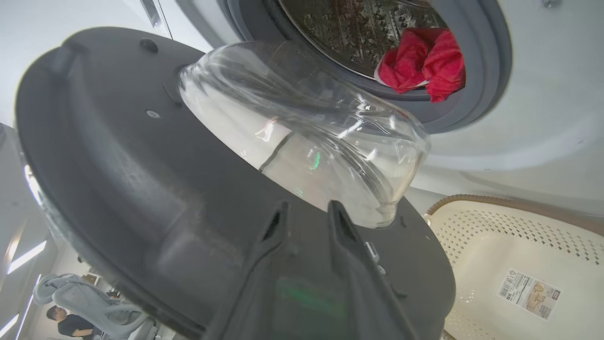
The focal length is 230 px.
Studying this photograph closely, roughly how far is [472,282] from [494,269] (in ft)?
0.16

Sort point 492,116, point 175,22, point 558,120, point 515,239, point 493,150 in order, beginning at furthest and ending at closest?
point 515,239, point 175,22, point 493,150, point 492,116, point 558,120

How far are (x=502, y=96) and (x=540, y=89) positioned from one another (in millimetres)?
31

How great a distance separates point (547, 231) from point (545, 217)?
0.173 feet

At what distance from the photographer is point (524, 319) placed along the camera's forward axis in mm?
369

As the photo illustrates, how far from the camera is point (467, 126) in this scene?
0.28 metres

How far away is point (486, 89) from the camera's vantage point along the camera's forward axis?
201mm

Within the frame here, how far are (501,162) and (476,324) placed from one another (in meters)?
0.33

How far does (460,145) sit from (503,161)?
0.183ft

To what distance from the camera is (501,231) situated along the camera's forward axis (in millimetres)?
449

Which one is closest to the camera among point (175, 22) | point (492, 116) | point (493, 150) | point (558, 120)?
point (558, 120)

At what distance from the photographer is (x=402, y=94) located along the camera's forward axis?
0.38m

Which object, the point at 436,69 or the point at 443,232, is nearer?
the point at 436,69

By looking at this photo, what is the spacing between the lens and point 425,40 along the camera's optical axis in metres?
0.37

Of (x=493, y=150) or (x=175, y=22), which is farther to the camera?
(x=175, y=22)

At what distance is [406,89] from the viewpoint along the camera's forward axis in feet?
1.23

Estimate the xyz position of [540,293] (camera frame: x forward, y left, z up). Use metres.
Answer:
(0.368, -0.404, -0.208)

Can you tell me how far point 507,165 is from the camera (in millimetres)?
287

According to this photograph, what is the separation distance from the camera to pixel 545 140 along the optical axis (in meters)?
0.21

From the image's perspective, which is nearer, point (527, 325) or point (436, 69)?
point (436, 69)

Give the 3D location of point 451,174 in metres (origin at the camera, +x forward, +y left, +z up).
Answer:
(0.420, -0.277, -0.010)

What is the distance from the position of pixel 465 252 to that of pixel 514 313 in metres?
0.13

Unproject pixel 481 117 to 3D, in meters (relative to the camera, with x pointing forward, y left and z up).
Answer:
(0.246, -0.196, 0.056)
